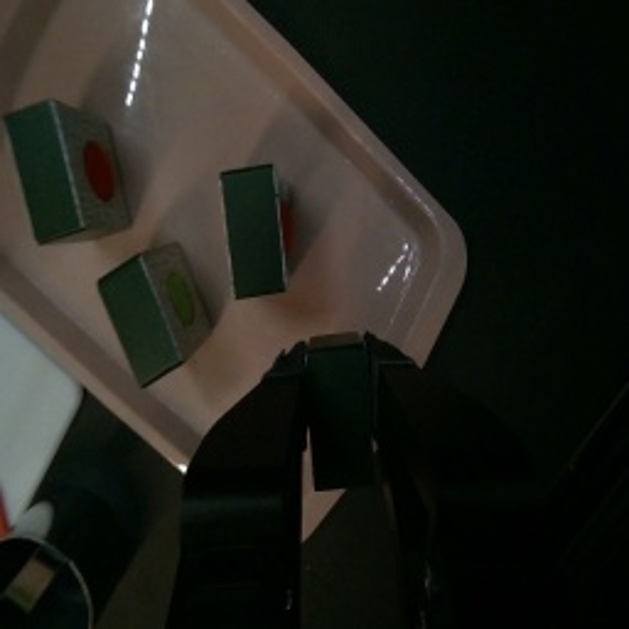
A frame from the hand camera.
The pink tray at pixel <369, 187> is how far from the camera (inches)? Around 7.0 inches.
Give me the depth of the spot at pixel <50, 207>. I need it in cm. Depth: 14.4 centimeters.
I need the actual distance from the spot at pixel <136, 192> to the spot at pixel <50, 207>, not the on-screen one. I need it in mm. Looks like 41 millimeters.
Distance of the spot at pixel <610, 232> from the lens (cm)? 17.7 centimeters.
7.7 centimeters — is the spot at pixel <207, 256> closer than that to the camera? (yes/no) No
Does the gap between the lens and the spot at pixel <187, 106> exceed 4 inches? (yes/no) Yes
